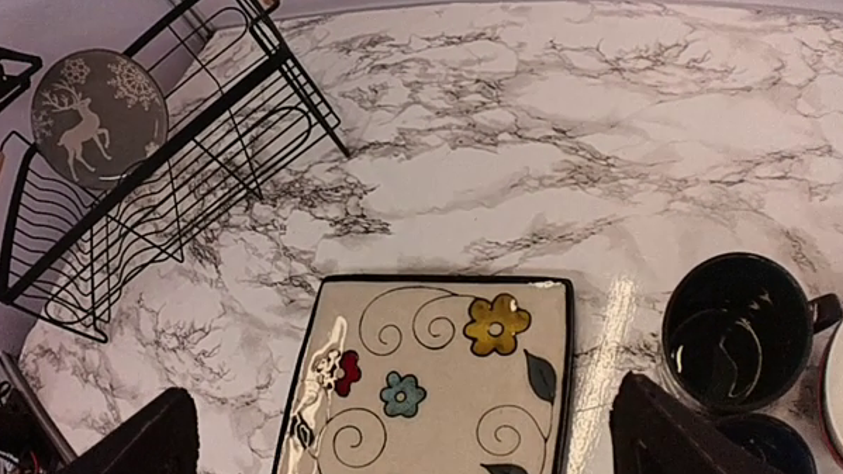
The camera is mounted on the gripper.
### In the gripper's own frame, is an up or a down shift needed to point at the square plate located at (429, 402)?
down

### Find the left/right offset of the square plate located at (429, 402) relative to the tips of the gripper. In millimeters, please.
right 24 mm

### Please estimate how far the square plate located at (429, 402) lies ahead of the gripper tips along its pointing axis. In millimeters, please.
approximately 155 mm

